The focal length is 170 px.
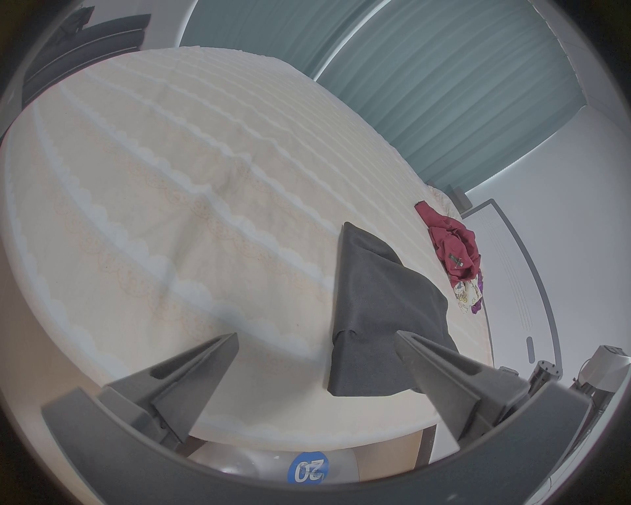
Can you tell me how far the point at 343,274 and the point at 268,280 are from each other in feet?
0.282

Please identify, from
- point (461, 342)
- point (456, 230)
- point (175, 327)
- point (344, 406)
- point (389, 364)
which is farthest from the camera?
point (456, 230)

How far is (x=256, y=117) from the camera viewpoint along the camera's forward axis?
25.1cm

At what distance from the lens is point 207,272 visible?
0.120m

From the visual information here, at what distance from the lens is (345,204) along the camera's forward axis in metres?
0.281

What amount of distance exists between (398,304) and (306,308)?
131 millimetres

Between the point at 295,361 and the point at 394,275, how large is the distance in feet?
0.578

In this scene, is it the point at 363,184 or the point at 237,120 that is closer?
the point at 237,120

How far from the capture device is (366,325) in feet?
0.525

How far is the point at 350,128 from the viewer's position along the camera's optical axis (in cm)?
58.6

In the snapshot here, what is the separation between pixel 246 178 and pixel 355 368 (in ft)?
0.757

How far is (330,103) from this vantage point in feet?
2.126

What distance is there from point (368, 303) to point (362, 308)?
0.013 m

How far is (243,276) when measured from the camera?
0.136 m

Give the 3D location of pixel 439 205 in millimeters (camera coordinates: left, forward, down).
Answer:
(-988, 1132, -376)

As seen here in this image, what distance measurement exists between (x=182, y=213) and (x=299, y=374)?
0.170m

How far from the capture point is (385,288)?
0.204m

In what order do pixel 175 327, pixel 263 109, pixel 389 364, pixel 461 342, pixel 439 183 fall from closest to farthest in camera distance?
pixel 175 327, pixel 389 364, pixel 263 109, pixel 461 342, pixel 439 183

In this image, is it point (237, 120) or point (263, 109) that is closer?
point (237, 120)

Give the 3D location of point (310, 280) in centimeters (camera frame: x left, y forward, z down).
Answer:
(0.4, 17.4, 2.8)

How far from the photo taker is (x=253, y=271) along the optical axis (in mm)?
143

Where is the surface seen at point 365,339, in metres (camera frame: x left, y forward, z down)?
(-0.050, 0.154, 0.085)

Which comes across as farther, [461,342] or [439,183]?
[439,183]
